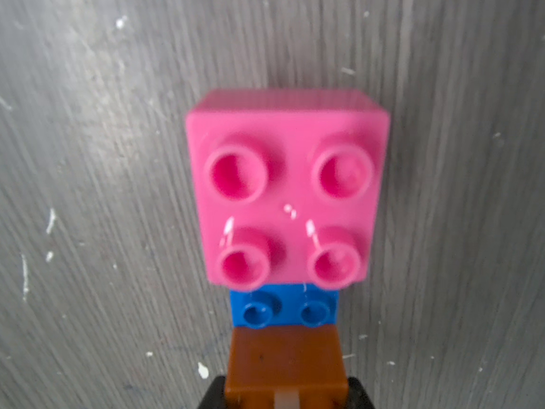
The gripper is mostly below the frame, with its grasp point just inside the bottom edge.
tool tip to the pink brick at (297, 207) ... 6.2 cm
